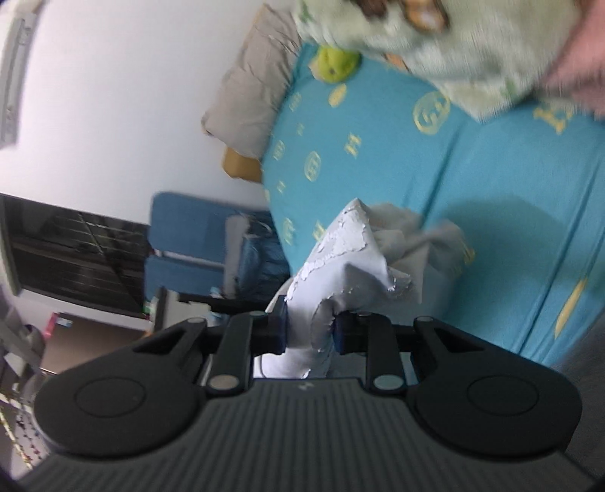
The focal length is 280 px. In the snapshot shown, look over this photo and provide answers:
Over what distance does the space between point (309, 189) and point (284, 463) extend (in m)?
0.713

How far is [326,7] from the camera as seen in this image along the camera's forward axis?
0.892 feet

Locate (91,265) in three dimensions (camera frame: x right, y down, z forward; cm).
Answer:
(-157.0, 22.5, 159.4)

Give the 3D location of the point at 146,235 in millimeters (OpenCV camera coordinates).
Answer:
(-1013, 11, 1577)

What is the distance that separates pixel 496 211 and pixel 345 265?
0.773 feet

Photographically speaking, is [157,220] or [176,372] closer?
[176,372]

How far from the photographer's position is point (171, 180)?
4.574 ft

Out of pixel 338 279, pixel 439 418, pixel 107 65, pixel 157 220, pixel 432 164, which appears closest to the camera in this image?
pixel 439 418

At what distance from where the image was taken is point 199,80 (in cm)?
115.9

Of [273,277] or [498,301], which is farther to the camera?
[273,277]

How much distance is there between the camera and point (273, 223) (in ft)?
4.577

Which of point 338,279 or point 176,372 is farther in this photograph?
point 338,279

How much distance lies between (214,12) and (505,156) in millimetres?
1404

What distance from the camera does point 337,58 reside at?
1.994ft

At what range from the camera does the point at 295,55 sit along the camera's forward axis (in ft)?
3.237

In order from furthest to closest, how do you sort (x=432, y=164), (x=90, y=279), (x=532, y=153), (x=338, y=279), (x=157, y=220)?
(x=90, y=279)
(x=157, y=220)
(x=432, y=164)
(x=532, y=153)
(x=338, y=279)

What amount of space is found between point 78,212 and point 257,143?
1.246 meters

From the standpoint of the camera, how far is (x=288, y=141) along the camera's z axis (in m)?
0.976

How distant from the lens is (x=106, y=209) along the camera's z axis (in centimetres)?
135.7

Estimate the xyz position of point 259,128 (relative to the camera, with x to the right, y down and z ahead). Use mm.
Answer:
(-207, -465, 1165)

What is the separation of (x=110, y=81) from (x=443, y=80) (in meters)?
1.499

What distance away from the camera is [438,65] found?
243mm

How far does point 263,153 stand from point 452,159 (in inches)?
41.51
